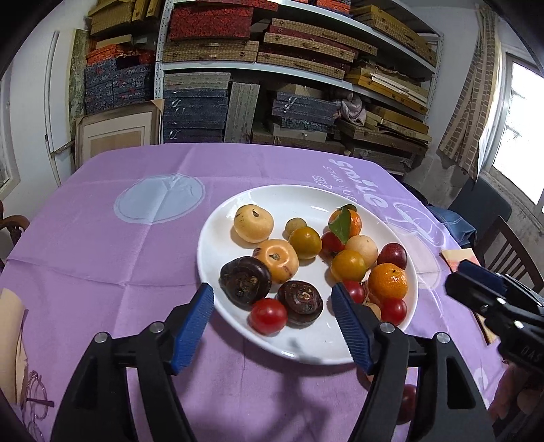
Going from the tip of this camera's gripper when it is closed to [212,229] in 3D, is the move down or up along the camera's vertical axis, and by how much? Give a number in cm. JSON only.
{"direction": "up", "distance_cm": 3.7}

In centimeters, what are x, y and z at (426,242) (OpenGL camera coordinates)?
(30.4, -2.1, -33.4)

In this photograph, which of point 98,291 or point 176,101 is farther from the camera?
point 176,101

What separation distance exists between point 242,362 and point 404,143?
62.35 inches

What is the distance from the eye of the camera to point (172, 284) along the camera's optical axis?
19.8 centimetres

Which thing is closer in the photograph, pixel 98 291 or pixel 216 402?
pixel 216 402

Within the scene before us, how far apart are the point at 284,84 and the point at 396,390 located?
1.389m

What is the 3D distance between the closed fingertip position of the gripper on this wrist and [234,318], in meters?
0.048

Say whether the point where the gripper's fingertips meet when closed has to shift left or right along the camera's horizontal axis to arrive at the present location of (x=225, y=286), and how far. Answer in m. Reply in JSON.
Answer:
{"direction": "left", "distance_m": 0.042}

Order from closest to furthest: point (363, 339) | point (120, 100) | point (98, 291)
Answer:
point (363, 339), point (98, 291), point (120, 100)

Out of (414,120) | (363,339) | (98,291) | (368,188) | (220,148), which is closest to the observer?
(363,339)

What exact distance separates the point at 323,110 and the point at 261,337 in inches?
52.78

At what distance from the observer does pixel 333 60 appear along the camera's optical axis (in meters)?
0.904

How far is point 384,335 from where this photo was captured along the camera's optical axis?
0.066 m

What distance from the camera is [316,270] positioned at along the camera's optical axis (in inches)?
9.22

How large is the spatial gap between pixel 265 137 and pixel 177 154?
847mm

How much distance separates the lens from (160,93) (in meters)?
0.882

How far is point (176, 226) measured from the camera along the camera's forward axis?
265 millimetres

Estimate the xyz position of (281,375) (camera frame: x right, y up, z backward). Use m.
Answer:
(0.007, -0.122, -0.146)

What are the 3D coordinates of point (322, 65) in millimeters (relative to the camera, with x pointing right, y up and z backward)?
(290, 967, -909)

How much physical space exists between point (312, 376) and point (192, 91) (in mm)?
1310

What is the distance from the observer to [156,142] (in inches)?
38.31

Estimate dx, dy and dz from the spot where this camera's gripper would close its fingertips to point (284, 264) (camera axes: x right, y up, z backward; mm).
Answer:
(11, 5, -61)

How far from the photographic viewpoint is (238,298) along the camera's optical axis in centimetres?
17.2

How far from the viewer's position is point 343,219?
0.233 m

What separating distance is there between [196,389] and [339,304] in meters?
0.132

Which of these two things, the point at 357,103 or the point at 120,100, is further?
the point at 357,103
